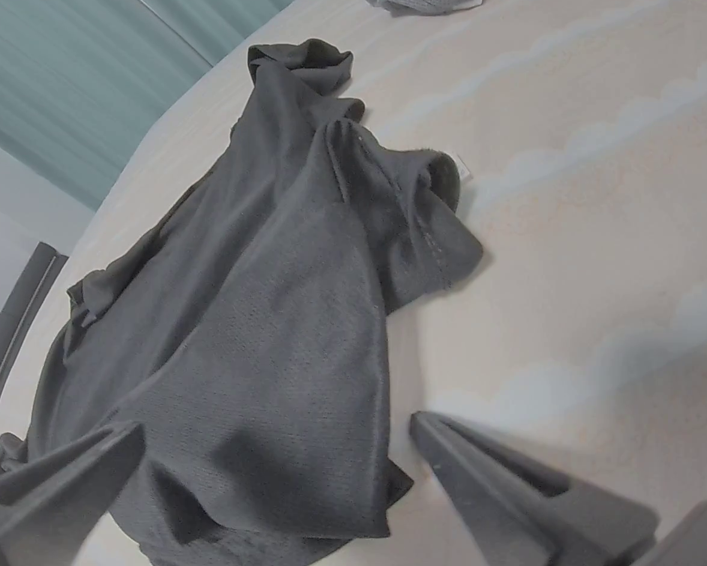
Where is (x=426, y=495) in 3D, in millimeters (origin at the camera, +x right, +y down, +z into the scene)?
(24, 60, 81)

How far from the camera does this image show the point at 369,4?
1.061 feet

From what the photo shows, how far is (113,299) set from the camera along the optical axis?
260 mm

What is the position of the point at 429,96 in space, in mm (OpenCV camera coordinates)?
(49, -106, 168)

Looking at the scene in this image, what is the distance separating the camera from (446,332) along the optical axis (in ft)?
0.34

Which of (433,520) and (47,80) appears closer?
(433,520)

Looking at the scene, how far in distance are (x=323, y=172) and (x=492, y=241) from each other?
71mm

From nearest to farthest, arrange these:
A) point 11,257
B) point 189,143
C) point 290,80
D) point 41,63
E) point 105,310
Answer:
point 290,80
point 105,310
point 189,143
point 41,63
point 11,257

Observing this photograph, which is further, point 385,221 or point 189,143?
point 189,143

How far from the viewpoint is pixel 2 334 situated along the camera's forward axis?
3.678 feet

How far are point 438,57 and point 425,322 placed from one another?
18.4 centimetres

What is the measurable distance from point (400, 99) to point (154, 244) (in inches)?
9.95

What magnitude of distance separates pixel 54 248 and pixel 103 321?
2.31 m

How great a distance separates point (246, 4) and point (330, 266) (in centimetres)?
154.4

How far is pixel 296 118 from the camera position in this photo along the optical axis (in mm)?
172

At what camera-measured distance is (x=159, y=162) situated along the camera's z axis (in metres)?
0.49

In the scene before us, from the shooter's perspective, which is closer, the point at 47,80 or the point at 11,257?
the point at 47,80

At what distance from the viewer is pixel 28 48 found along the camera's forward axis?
30.97 inches

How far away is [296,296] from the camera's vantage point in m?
0.11

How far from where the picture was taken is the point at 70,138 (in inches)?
52.21

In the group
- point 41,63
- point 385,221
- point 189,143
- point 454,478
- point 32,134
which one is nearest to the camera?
point 454,478

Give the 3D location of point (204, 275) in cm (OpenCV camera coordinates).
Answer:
(-9.2, -0.4, 17.9)

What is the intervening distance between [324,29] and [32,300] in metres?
2.36
